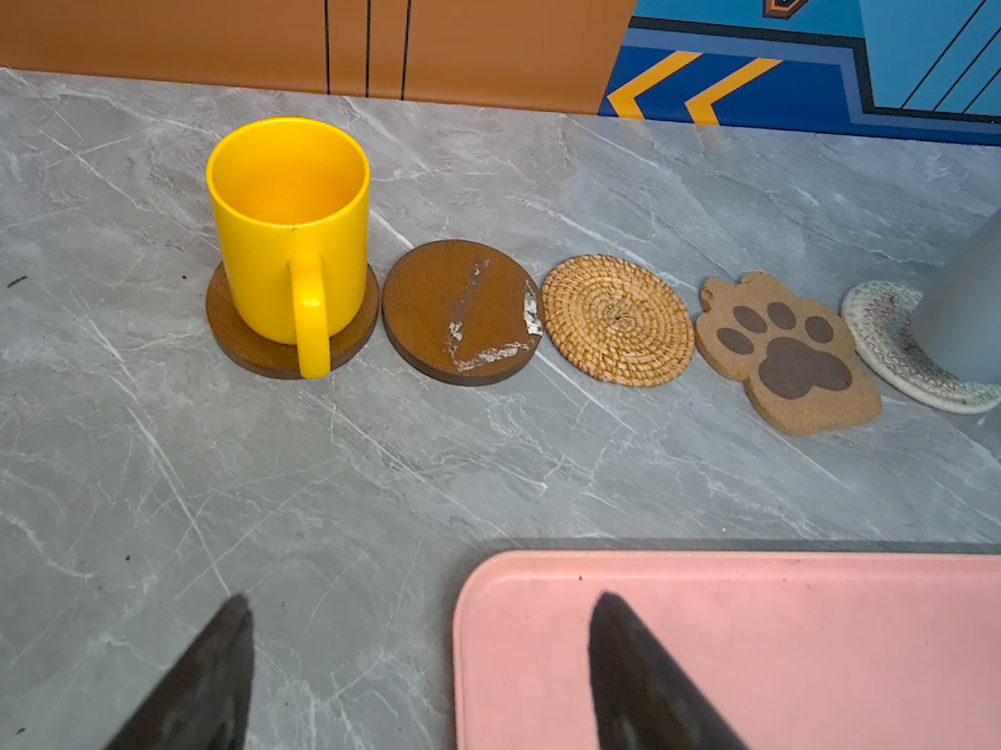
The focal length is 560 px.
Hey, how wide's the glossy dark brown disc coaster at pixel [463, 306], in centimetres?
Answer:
Roughly 10.4 cm.
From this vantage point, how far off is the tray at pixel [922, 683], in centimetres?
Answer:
Roughly 26.8 cm.
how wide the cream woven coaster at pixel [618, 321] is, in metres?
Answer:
Roughly 0.104 m.
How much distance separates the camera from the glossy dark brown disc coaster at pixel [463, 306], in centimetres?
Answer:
Roughly 36.9 cm.
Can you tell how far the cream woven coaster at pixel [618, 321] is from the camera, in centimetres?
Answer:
Roughly 38.4 cm.
